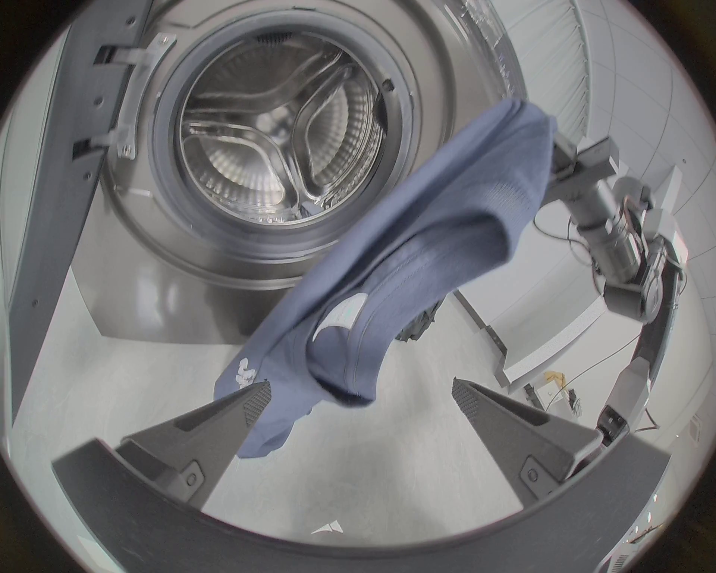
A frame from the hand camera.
Question: Relative to the camera, is the point at (265, 168) nearer than the point at (410, 367)? Reply YES or NO.
Answer: YES.

Question: If you measured straight from the point at (221, 161) to the point at (531, 281) with a ruler, what would you get? Reply in plain English.
Answer: Close to 268 cm.

Question: please estimate depth for the point at (524, 250)
Reply in plain English.
Answer: Roughly 174 cm from the viewpoint.

Question: Between the point at (497, 337) and the point at (410, 367), what's the distance? Reply in plain English.
Answer: Straight line: 196 cm.

Question: is the point at (531, 281) more distant from the lens than the point at (221, 161)
Reply YES or NO.
Answer: YES.

